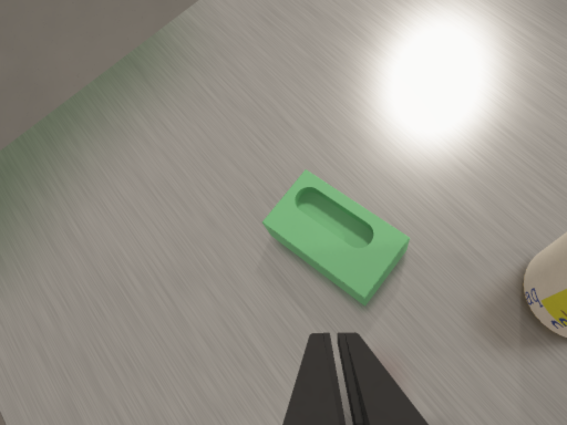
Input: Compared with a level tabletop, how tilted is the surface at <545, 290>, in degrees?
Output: 90°
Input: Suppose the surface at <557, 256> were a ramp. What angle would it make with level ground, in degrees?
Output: 90°
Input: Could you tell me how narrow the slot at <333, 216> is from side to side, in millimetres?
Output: 16 millimetres
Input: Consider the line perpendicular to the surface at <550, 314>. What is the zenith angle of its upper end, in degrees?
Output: 90°
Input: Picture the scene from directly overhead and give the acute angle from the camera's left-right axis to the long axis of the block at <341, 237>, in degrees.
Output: 39°
